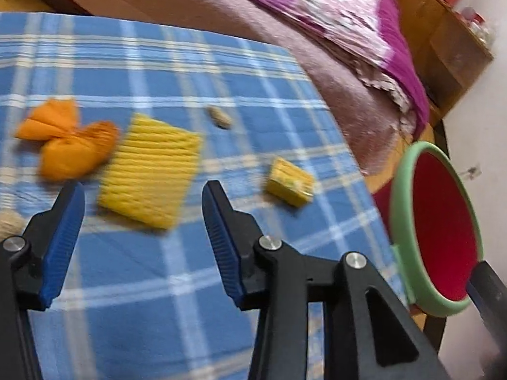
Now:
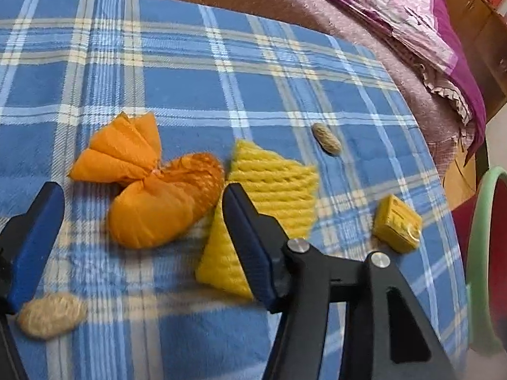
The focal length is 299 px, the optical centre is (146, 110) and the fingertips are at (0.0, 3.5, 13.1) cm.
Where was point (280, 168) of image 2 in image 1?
[167, 133]
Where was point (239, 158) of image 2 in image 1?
[133, 124]
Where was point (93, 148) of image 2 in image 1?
[31, 118]
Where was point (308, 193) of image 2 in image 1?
[192, 151]
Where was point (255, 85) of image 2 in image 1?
[160, 78]
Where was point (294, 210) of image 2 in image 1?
[177, 162]
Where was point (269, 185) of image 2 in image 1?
[156, 144]
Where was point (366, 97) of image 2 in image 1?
[268, 86]
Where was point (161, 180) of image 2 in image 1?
[75, 136]
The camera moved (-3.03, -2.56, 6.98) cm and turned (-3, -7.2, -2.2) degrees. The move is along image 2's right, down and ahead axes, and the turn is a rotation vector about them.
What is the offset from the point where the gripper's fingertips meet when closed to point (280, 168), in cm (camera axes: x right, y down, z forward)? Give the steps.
In image 1: (167, 133)
Lens distortion: too large to triangulate
Estimated depth ≈ 15.0 cm
Right of the camera ≈ 7.3 cm
Down from the camera ≈ 3.2 cm
From the fingertips = (right, down, depth) − fingertips = (7.3, 3.2, 15.0) − (0.0, 3.5, 13.1) = (7.3, -0.3, 1.9) cm
If I closed now, would that point be between the fingertips? no
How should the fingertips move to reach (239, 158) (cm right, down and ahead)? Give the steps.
In image 1: (133, 124)
Lens distortion: small
With the camera's turn undone = (133, 124) rotated by (3, 7.2, 2.2) degrees = (170, 109)
Disparity in x = 170 − 239 = -69 px
Pixels from centre = 170 − 146 = 24 px
Depth = (focal length × move right − pixels from centre × move ahead) ÷ disparity = (299 × (-3.03) − 24 × 6.98) ÷ (-69) = (-905.97 − 167.52) ÷ (-69) = -1073.49 ÷ (-69) = 15.6 cm
Right of the camera ≈ 5.0 cm
Down from the camera ≈ 2.6 cm
From the fingertips = (right, down, depth) − fingertips = (5.0, 2.6, 15.6) − (0.0, 3.5, 13.1) = (5.0, -0.9, 2.5) cm
If I closed now, would that point be between the fingertips? no
